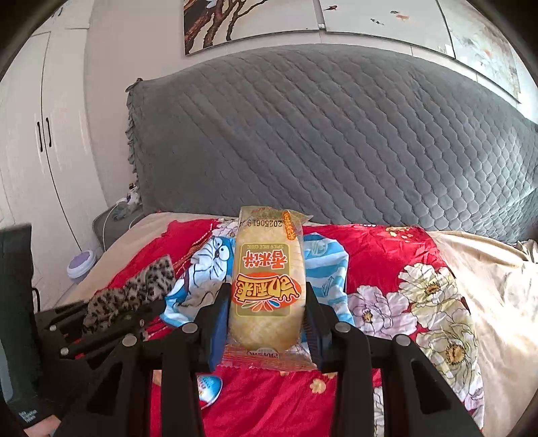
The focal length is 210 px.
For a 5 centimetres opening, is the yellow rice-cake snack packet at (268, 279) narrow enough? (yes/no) yes
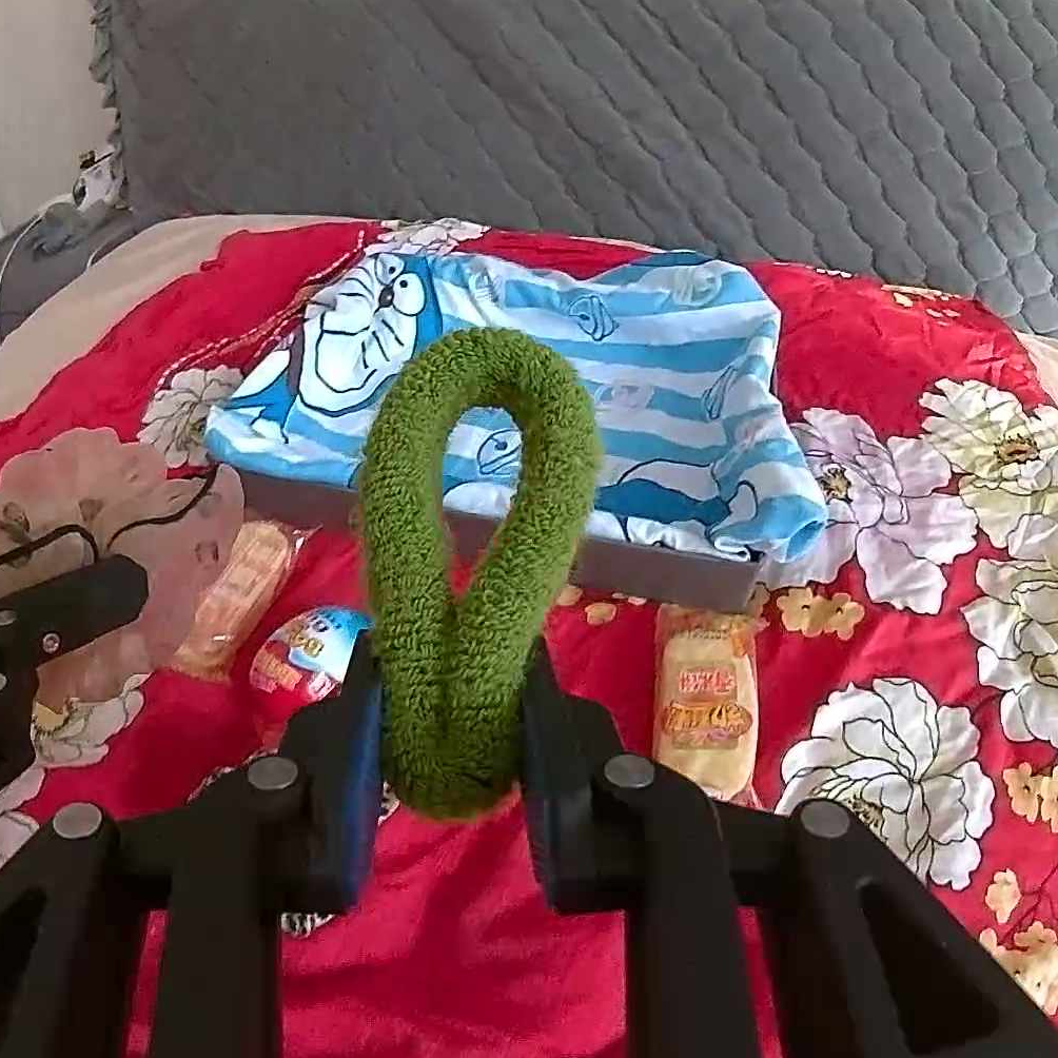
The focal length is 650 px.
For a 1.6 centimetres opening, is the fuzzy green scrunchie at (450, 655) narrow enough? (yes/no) no
